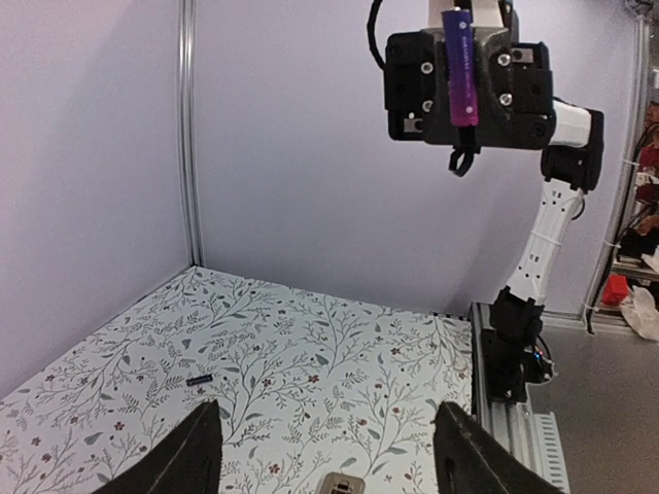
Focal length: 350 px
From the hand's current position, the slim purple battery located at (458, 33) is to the right.
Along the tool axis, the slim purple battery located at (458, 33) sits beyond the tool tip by 6 centimetres.
